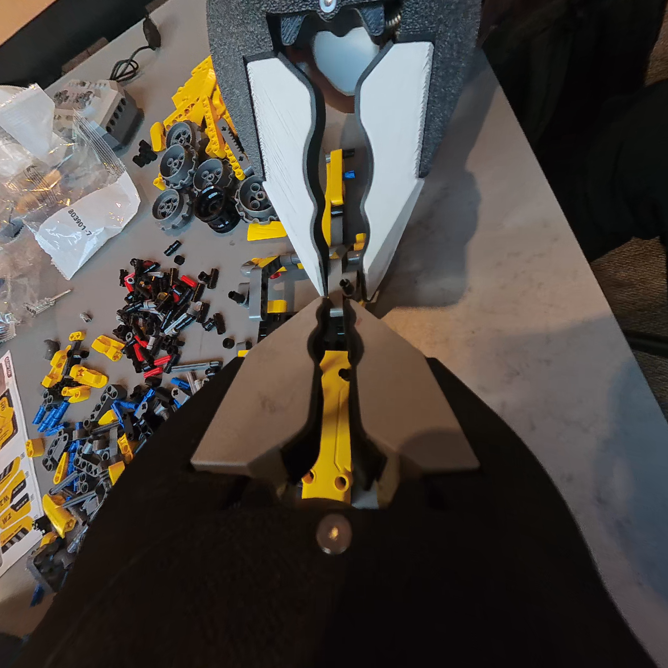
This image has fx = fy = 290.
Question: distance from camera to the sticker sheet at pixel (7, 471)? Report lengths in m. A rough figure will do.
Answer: Approximately 0.26 m

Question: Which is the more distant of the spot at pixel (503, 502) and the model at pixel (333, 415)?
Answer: The model at pixel (333, 415)

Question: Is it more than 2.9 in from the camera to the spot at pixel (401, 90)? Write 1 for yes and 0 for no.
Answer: 1

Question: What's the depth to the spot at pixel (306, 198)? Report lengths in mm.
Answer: Approximately 130 mm

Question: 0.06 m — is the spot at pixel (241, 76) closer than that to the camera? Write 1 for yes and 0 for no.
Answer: 0

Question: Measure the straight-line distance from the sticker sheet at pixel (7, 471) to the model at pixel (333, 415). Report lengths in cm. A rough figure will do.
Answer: Approximately 32 cm

